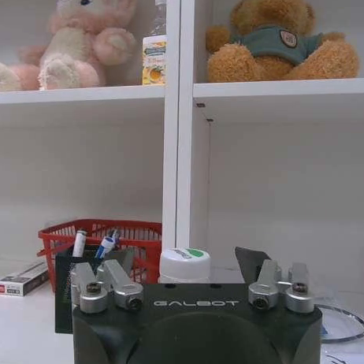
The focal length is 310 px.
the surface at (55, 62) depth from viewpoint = 0.455 m
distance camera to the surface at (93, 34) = 0.576 m
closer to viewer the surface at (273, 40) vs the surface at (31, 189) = the surface at (273, 40)
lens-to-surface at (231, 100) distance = 0.426 m
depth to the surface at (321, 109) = 0.470 m
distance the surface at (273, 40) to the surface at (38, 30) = 0.537 m
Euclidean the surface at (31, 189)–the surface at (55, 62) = 0.377 m
